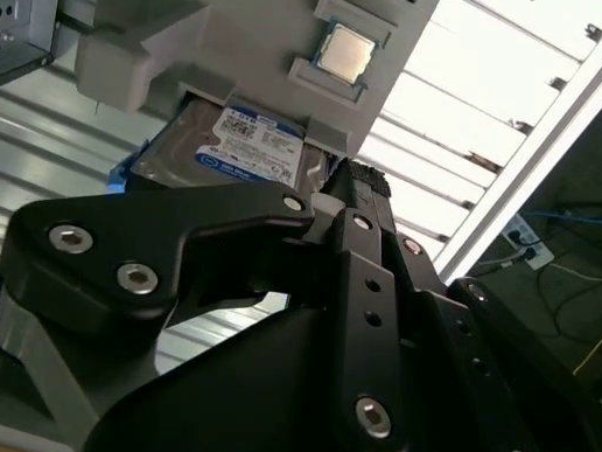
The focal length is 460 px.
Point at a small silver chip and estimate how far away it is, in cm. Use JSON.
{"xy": [345, 54], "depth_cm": 32.2}
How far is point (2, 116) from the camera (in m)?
0.381
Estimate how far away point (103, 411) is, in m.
0.063
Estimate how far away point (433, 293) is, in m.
0.106
